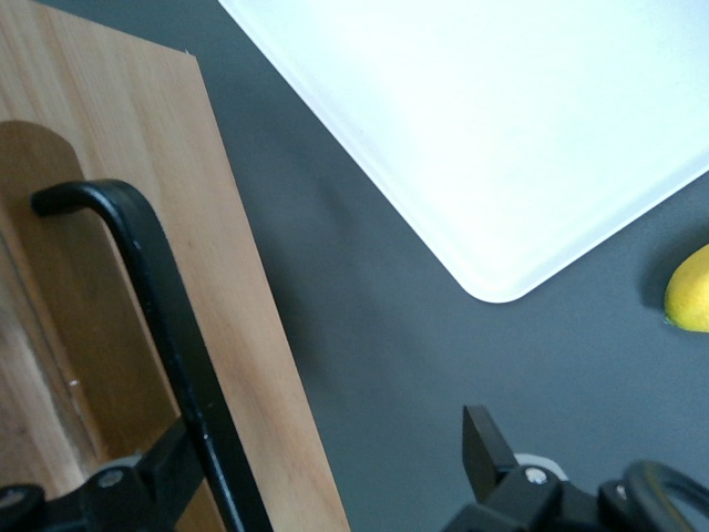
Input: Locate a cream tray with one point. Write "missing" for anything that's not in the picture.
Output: [497, 111]
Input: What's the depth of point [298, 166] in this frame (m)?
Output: It's roughly 0.387 m from the lens.
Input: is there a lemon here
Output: yes
